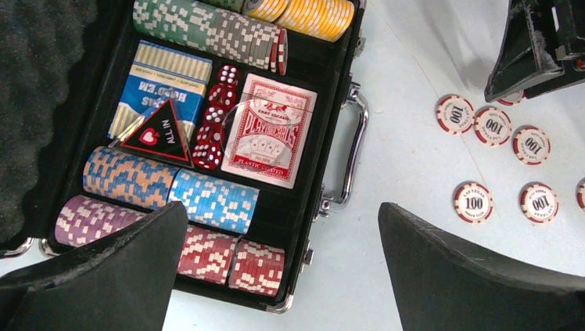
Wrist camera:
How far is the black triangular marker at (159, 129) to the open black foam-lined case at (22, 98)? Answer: 9.4 centimeters
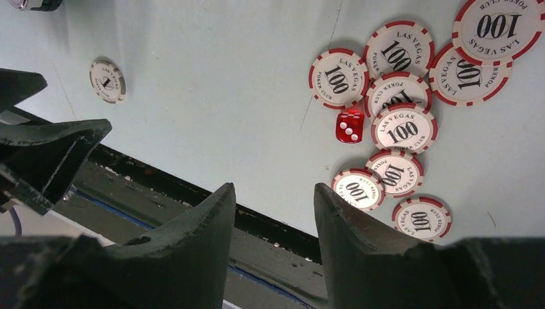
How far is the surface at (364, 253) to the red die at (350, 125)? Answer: 12.8 centimeters
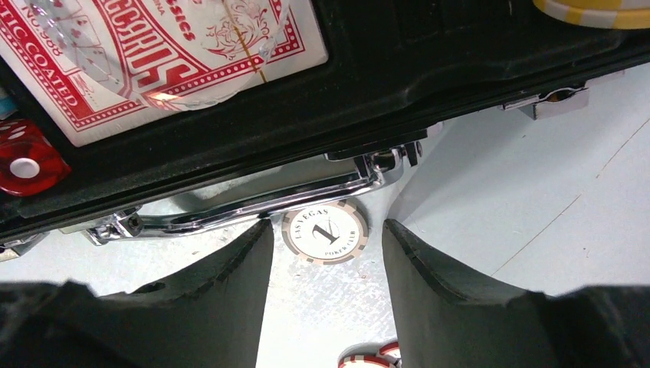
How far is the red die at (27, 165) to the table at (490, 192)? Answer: 16.6 centimeters
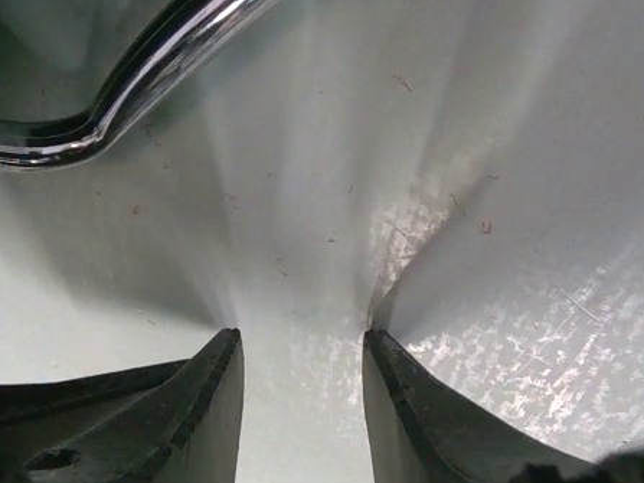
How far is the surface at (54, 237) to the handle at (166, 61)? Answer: 9.3 centimeters
